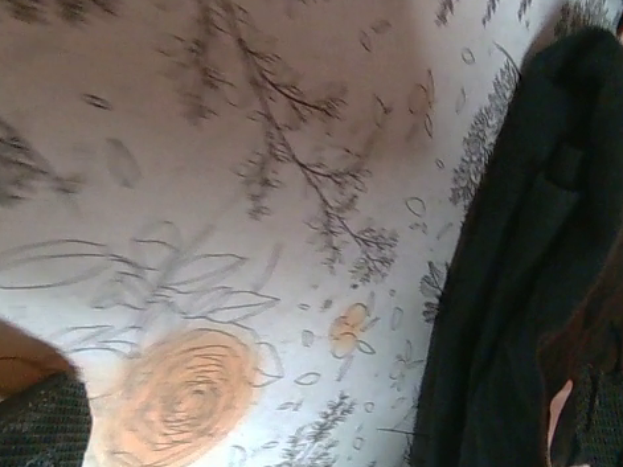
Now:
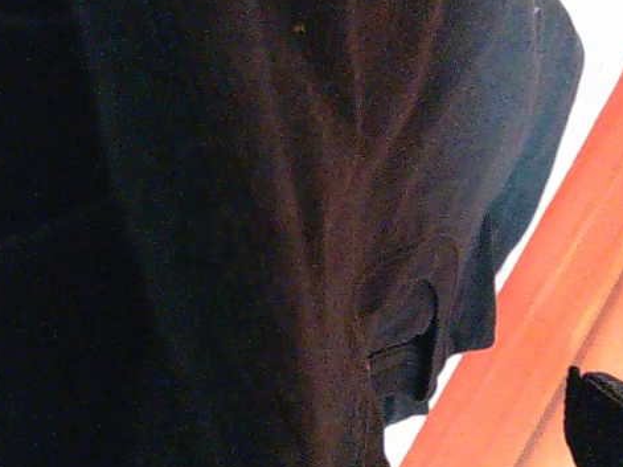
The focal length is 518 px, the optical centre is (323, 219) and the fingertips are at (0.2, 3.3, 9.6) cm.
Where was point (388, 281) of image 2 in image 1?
[599, 307]
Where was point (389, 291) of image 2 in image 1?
[598, 316]
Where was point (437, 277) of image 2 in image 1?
out of view
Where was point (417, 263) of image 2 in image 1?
[612, 303]
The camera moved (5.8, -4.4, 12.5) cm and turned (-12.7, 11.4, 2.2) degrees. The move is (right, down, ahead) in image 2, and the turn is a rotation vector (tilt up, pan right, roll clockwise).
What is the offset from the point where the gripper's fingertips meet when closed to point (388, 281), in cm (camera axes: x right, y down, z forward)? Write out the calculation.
Match in image 1: (599, 307)
Lens distortion: small
With the camera's turn undone = (599, 307) rotated by (12.7, -11.4, -2.2) degrees = (476, 181)
Disparity in y = 181 - 281 = -100 px
Pixels from centre = 181 - 219 = -38 px
Depth = (focal length * move down - pixels from centre * move ahead) / disparity = (518 * (-4.4) - (-38) * 12.5) / (-100) = (-2279.2 - (-475)) / (-100) = -1804.2 / (-100) = 18.0 cm
Right of the camera = (x - centre x) * depth / focal length = (388 - 323) * 18.0 / 518 = 2.3 cm
Down from the camera = (y - centre y) * depth / focal length = (281 - 219) * 18.0 / 518 = 2.2 cm
Offset = (right, down, depth) - fingertips = (2.3, 2.2, 18.0) - (0.2, 3.3, 9.6) = (2.1, -1.1, 8.4) cm
Is that point where the fingertips would close? no
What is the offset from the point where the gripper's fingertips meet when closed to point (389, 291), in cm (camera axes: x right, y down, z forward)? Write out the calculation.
Match in image 1: (598, 316)
Lens distortion: small
With the camera's turn undone = (598, 316) rotated by (12.7, -11.4, -2.2) degrees = (475, 189)
Disparity in y = 189 - 291 = -102 px
Pixels from centre = 189 - 219 = -30 px
Depth = (focal length * move down - pixels from centre * move ahead) / disparity = (518 * (-4.4) - (-30) * 12.5) / (-102) = (-2279.2 - (-375)) / (-102) = -1904.2 / (-102) = 18.7 cm
Right of the camera = (x - centre x) * depth / focal length = (389 - 323) * 18.7 / 518 = 2.4 cm
Down from the camera = (y - centre y) * depth / focal length = (291 - 219) * 18.7 / 518 = 2.6 cm
Offset = (right, down, depth) - fingertips = (2.4, 2.6, 18.7) - (0.2, 3.3, 9.6) = (2.2, -0.7, 9.1) cm
Is that point where the fingertips would close? no
